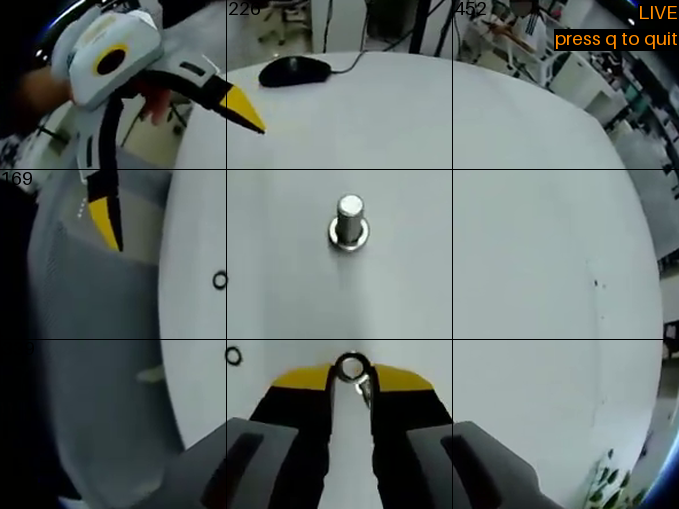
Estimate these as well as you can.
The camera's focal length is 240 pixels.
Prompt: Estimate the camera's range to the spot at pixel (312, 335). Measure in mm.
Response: Approximately 203 mm.

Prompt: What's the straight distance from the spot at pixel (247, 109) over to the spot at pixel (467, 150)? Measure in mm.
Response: Around 261 mm.

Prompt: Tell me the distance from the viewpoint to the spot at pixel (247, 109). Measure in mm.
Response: 164 mm, roughly.

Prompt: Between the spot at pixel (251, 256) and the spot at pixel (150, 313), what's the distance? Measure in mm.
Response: Roughly 147 mm.

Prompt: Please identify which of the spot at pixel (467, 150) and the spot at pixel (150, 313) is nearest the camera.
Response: The spot at pixel (150, 313) sits closer.

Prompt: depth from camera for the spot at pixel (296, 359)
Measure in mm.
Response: It's 197 mm away.

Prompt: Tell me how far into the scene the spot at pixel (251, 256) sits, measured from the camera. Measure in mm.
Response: Its depth is about 225 mm.

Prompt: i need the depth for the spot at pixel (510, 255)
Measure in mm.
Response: It's roughly 223 mm from the lens.

